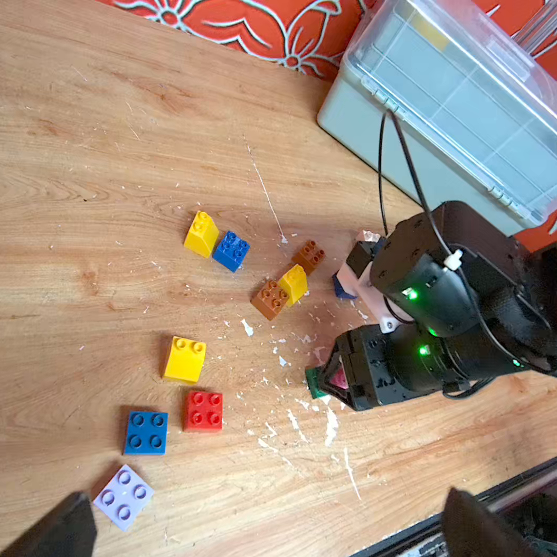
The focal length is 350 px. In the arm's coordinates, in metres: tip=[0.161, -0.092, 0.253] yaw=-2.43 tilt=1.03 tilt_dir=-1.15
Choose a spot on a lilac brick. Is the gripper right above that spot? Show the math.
Lilac brick: at (124, 496)
Where the gripper would land: (140, 509)
Gap right in the image: about -0.013 m
Gap up in the image: about 0.008 m
Image right, in the arm's axes = (cos(yaw), sin(yaw)) = (cos(-2.43), sin(-2.43)) = (-0.757, -0.653)
Image up, in the arm's axes = (-sin(yaw), cos(yaw)) = (0.653, -0.757)
Move = gap right * image right + gap up * image up = -0.013 * (-0.757, -0.653) + 0.008 * (0.653, -0.757) = (0.015, 0.002) m
Target = tip + move = (0.161, -0.092) + (0.015, 0.002) = (0.176, -0.090) m
Length of the move = sqrt(0.015^2 + 0.002^2) = 0.015 m
Lined up (within 0.02 m)? 0.015 < 0.02, so yes
